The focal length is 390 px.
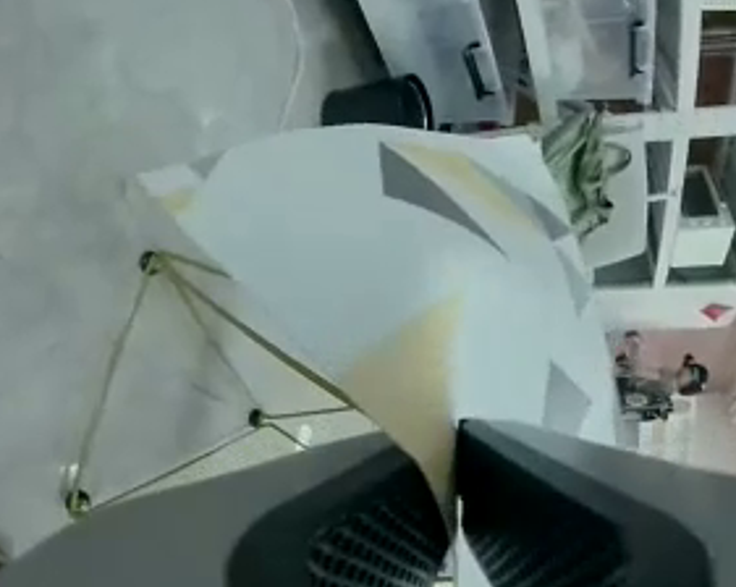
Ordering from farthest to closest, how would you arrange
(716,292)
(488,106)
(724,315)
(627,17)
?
(724,315), (716,292), (488,106), (627,17)

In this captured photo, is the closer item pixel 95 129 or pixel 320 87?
pixel 95 129

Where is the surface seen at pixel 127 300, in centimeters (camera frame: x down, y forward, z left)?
(1.9, 64.5, 40.5)

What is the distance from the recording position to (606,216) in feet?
3.57

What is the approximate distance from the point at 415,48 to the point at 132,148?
79.5 cm

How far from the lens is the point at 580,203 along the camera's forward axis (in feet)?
3.50

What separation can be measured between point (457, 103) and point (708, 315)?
6.159ft

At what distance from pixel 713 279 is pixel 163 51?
7.333ft

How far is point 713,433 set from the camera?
371.9 cm

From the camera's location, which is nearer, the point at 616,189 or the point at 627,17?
the point at 627,17

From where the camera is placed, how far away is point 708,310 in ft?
5.39

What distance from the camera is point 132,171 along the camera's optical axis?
632mm

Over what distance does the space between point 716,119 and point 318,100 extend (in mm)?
1198

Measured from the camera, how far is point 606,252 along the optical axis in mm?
1168

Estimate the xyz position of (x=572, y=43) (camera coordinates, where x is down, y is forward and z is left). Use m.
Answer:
(-0.692, 0.855, -0.543)

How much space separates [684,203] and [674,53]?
841mm

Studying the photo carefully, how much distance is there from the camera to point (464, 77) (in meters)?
0.99

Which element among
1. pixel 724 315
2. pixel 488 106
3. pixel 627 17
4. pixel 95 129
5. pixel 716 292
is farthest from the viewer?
pixel 724 315

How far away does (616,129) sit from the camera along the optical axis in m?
0.97

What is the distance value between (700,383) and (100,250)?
3.30 m

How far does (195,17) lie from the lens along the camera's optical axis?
680 mm

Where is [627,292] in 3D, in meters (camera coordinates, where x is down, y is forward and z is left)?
(0.024, 1.679, -1.262)

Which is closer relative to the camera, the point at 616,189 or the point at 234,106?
the point at 234,106
